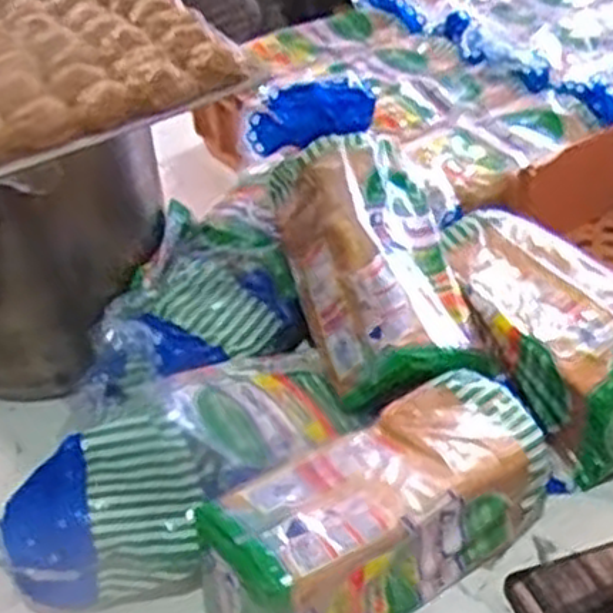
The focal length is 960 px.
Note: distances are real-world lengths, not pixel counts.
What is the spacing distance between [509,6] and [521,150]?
0.418 meters

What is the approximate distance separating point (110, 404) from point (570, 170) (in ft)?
1.791

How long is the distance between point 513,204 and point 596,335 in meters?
0.241

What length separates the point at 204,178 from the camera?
1.422 m

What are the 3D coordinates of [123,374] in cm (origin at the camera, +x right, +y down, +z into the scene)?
(-16.4, 6.2, 85.5)

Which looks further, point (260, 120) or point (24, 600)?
point (260, 120)

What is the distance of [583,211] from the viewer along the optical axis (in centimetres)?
108.5

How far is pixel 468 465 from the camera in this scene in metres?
0.706

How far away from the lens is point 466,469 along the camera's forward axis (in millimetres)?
702

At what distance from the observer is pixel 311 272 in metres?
0.918

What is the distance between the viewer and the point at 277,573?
62.0cm

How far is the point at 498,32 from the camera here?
128.2 centimetres

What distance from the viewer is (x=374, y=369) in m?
0.836

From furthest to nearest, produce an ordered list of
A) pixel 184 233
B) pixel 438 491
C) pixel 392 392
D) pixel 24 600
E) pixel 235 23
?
pixel 235 23 > pixel 184 233 > pixel 392 392 > pixel 24 600 > pixel 438 491

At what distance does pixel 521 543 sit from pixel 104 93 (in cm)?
48.1

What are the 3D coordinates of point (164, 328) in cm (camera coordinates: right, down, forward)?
(-12.5, 2.1, 85.0)

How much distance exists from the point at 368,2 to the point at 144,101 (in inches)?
27.97

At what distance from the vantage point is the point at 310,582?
632mm

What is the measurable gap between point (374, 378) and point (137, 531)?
0.246 m

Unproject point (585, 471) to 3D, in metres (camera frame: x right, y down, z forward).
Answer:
(0.237, 0.141, 0.810)

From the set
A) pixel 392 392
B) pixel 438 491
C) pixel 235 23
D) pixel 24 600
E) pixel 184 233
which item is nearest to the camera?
pixel 438 491

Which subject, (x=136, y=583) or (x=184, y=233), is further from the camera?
(x=184, y=233)

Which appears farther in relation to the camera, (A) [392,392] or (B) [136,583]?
(A) [392,392]
